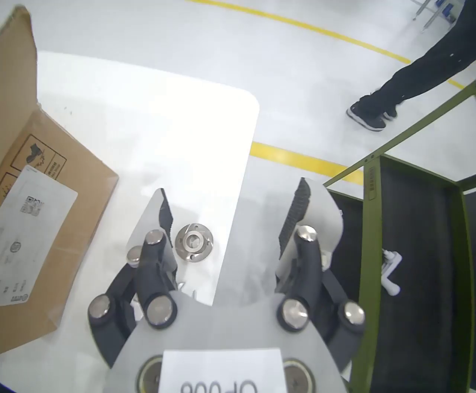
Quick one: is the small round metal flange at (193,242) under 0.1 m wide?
yep
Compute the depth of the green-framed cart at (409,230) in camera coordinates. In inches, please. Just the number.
19.9
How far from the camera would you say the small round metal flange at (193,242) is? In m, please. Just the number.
0.256
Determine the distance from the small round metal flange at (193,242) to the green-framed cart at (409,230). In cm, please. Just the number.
65.9
